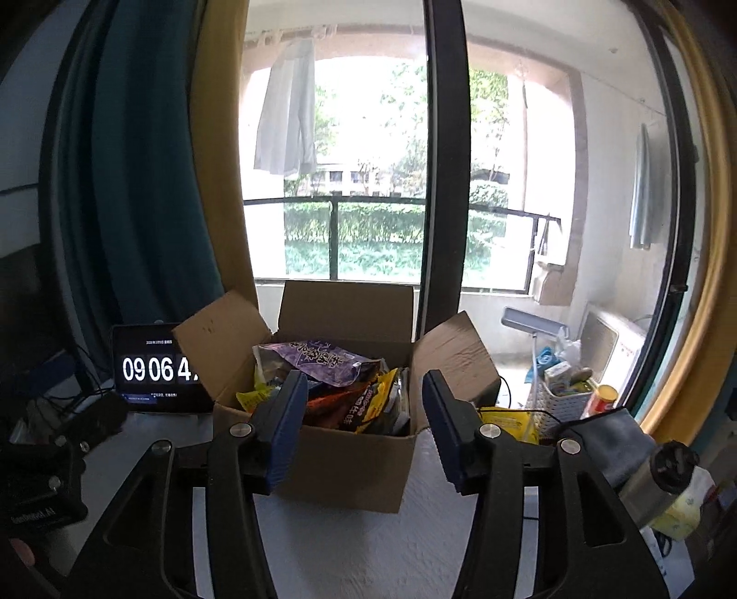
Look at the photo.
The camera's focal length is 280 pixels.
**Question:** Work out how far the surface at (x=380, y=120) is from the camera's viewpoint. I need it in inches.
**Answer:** 63in

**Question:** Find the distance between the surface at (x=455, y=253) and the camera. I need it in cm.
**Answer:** 51cm

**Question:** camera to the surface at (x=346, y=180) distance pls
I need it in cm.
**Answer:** 179cm

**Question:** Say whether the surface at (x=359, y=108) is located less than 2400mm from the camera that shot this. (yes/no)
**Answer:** yes

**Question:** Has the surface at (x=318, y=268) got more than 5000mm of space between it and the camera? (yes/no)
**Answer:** no

